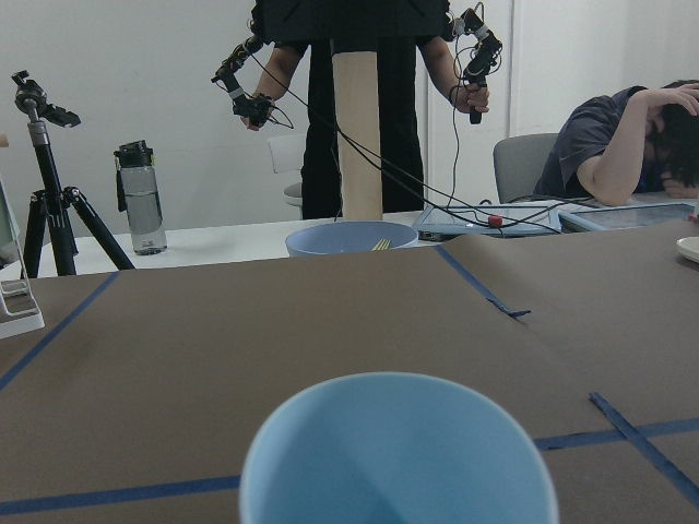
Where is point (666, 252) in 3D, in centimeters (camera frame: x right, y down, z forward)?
(36.1, -1.4, 57.8)

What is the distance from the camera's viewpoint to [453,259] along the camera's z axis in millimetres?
599

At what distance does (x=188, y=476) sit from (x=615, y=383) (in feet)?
0.882

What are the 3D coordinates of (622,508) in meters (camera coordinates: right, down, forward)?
(0.126, 0.112, 0.234)

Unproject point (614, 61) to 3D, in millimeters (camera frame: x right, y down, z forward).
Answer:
(1310, -1009, 2511)

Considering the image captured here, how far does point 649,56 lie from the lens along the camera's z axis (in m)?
2.521

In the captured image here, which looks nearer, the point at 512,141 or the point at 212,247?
the point at 212,247

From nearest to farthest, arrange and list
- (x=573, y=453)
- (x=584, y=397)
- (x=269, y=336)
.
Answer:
(x=573, y=453) < (x=584, y=397) < (x=269, y=336)

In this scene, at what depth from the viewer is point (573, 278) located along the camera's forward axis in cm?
51.6

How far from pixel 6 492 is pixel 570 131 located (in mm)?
1491

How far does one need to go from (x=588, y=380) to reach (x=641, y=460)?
0.079 meters

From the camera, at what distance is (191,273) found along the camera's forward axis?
23.85 inches

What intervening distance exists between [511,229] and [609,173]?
0.468 meters

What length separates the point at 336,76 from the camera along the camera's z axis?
114.0 centimetres

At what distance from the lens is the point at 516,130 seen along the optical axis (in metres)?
2.546

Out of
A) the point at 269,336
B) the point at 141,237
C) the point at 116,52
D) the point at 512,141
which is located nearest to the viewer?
the point at 269,336

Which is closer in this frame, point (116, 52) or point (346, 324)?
point (346, 324)

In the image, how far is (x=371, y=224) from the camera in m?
0.837

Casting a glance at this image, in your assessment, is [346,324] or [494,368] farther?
[346,324]

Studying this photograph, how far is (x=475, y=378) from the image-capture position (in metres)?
0.348

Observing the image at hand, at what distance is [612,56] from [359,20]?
6.399ft

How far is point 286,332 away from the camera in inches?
17.16

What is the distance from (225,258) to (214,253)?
0.140ft
